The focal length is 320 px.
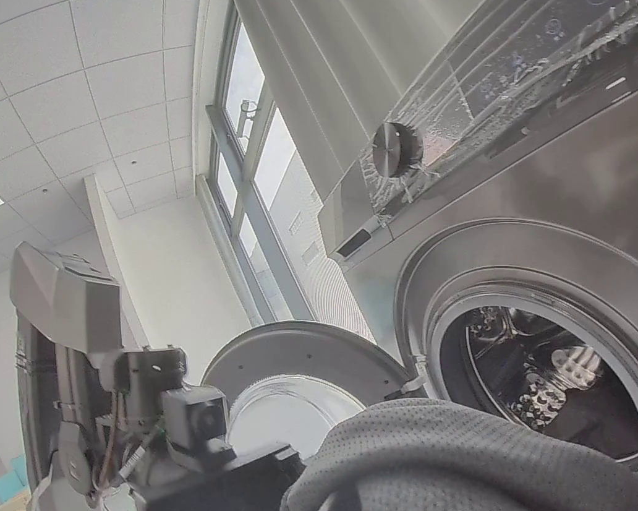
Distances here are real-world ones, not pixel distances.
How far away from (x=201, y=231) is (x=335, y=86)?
340.7 cm

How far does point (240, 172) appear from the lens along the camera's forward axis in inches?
116.54

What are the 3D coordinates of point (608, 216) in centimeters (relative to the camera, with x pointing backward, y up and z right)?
(-15.7, 3.1, 18.6)

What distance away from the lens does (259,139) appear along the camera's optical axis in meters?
2.41

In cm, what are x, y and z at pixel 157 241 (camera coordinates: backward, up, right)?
(-390.0, 19.5, -200.4)

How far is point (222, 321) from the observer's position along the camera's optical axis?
3.78m

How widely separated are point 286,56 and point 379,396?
1.25 meters

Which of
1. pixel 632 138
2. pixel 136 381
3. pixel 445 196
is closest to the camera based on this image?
pixel 632 138

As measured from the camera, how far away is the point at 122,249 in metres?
3.54

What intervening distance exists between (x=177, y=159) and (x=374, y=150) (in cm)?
373.5

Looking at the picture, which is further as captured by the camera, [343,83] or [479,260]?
[343,83]

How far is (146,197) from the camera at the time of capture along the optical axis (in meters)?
3.88

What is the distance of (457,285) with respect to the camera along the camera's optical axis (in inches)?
13.07

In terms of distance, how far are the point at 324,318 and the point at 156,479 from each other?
253.7 centimetres

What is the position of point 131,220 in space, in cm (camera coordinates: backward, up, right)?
(-391.2, 46.7, -237.9)

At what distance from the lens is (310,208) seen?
2287 millimetres

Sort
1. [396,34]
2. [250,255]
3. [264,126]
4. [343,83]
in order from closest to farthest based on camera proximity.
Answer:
[396,34] < [343,83] < [264,126] < [250,255]

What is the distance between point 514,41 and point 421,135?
0.12 m

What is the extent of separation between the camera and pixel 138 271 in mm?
3716

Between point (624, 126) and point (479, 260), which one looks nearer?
point (624, 126)

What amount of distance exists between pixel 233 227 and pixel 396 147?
377.1 cm

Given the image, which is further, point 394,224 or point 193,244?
point 193,244

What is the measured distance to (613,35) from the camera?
4.39 inches
